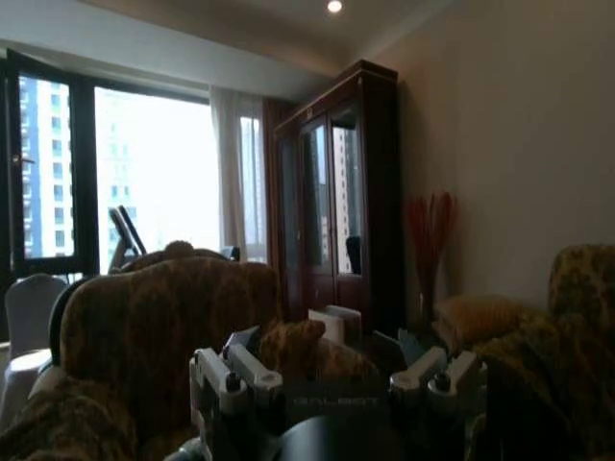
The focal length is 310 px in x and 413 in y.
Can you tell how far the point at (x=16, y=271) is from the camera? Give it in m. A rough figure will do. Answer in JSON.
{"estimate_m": 2.8}
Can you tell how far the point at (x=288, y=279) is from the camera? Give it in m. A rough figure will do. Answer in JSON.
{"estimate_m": 3.7}
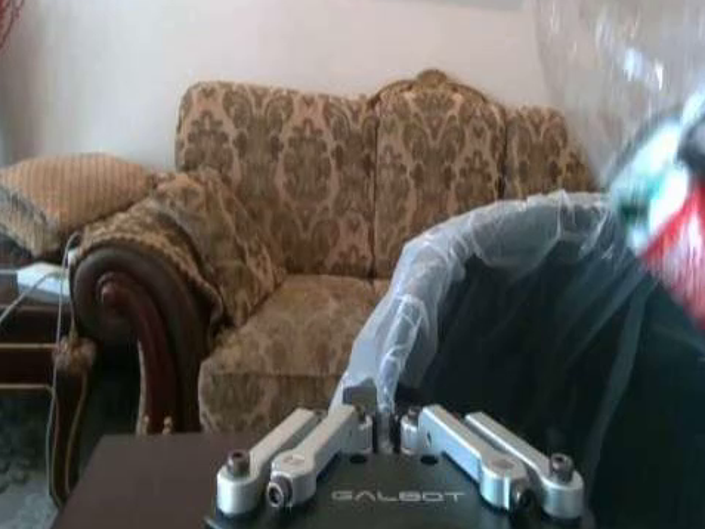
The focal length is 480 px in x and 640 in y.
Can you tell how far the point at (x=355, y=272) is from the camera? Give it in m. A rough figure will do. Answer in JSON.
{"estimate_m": 1.9}
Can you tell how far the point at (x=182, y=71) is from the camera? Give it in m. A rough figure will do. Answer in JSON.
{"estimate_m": 2.0}
